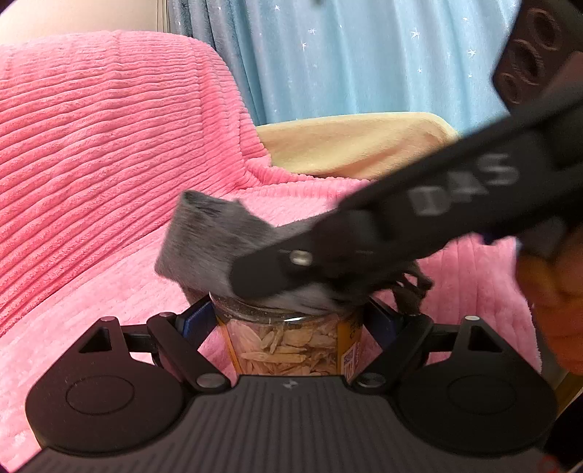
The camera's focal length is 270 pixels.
### is the surface at (378, 118) nearer to camera compared to the surface at (171, 335)
no

### is the surface at (462, 257) nearer to camera compared to the surface at (231, 305)
no

### is the surface at (482, 306) nearer to camera compared to the surface at (505, 251)
yes

### Give an estimate of the distance between the surface at (462, 257) and the surface at (231, 305). No need to be exact.
Best guess: 31 cm.

